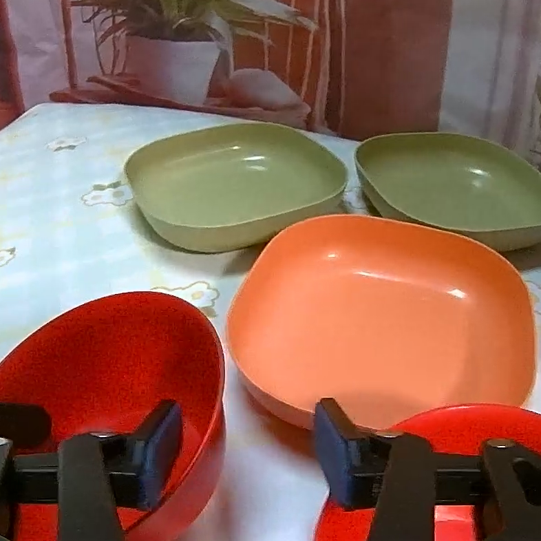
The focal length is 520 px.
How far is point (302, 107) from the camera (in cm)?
56.2
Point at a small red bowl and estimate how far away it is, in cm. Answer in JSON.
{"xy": [456, 427], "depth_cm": 16.9}
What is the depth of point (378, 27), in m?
0.461
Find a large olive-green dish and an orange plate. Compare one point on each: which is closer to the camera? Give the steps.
Large olive-green dish: at (223, 188), depth ≈ 37.7 cm
Orange plate: at (391, 319), depth ≈ 26.6 cm
Compare the depths: 26.6 < 37.7
Closer: orange plate
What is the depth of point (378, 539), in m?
0.061
